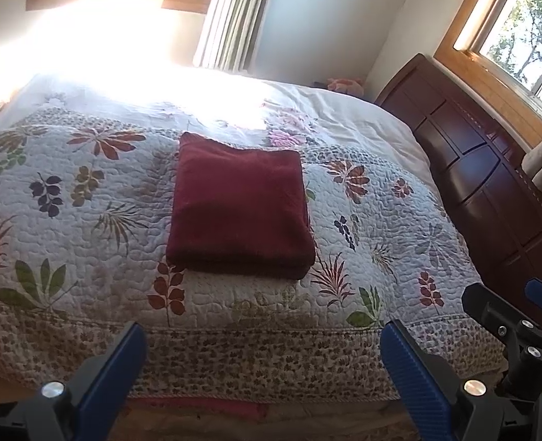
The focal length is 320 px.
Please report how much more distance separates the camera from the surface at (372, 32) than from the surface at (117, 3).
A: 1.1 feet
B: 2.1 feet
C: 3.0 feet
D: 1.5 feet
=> D
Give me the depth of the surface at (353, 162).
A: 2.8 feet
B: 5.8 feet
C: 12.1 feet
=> A
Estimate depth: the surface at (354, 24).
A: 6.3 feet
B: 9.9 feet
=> A
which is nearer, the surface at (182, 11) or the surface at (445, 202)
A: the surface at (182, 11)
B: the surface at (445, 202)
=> B
